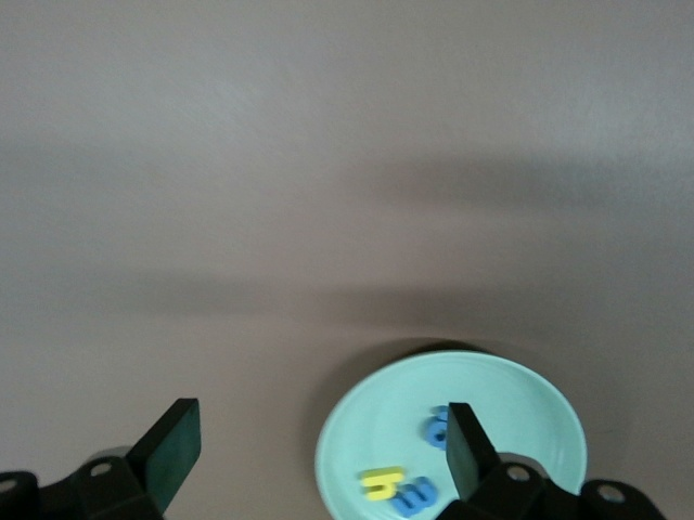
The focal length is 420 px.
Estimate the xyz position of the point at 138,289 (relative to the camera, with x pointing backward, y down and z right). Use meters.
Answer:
(-0.316, 0.019, -0.160)

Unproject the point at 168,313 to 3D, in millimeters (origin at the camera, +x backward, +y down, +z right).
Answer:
(-320, 37, -139)

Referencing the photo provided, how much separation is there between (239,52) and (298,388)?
0.245m

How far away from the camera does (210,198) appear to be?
11.59 inches

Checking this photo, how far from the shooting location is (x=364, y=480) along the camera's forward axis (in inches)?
13.37

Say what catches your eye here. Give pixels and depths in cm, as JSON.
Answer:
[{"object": "green plate", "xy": [510, 412], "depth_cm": 32.6}, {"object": "E-like letter", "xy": [418, 495], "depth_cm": 34.2}]

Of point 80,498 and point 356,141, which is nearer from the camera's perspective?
point 80,498

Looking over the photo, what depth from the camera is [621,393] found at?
0.322 meters

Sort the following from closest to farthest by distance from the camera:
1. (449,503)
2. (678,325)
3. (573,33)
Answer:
(449,503)
(573,33)
(678,325)

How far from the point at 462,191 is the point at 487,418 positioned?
0.179m

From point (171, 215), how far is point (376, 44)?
18.1 centimetres

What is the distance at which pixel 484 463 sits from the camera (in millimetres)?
114

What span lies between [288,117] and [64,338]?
24.8 centimetres

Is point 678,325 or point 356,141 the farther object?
point 678,325

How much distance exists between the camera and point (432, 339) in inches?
12.46

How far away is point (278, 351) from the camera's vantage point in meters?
0.325

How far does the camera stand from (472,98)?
270mm

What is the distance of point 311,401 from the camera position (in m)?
0.336
